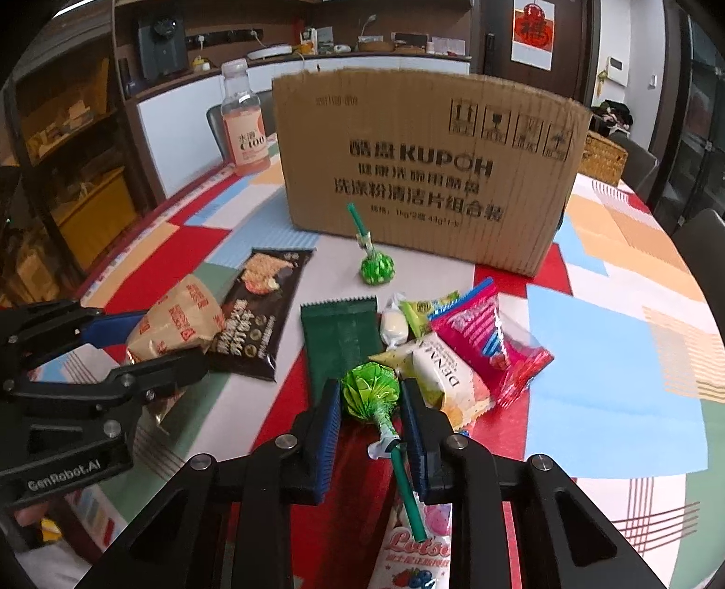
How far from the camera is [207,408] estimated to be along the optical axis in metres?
0.156

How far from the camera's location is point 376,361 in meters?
0.153

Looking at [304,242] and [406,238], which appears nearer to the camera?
[406,238]

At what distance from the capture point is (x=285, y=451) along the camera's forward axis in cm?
7.0

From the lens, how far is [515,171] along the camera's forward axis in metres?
0.163

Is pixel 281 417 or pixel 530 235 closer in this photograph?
pixel 281 417

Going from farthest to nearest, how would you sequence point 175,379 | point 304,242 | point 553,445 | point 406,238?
point 304,242
point 406,238
point 553,445
point 175,379

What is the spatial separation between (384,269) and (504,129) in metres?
0.132

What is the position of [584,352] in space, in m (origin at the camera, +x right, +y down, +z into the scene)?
(0.168, 0.042, 0.168)

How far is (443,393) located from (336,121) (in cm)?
19.2

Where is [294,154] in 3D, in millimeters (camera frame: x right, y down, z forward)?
(-57, -117, 217)

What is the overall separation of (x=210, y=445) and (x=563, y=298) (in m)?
0.288

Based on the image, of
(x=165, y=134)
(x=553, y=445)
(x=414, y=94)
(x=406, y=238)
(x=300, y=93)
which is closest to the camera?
(x=553, y=445)

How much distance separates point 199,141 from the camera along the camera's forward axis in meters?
0.878

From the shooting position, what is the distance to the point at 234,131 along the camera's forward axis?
0.360 meters

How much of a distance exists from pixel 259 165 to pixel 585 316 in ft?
1.565

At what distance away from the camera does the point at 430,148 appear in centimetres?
17.7

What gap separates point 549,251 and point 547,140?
0.147 metres

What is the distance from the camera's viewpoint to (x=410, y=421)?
8.4 centimetres

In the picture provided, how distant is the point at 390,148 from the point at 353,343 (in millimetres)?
137

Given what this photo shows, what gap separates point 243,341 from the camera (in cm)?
17.4

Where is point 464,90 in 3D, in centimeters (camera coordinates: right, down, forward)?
(6.2, -12.8, 13.9)

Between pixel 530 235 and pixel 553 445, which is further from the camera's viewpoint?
pixel 530 235
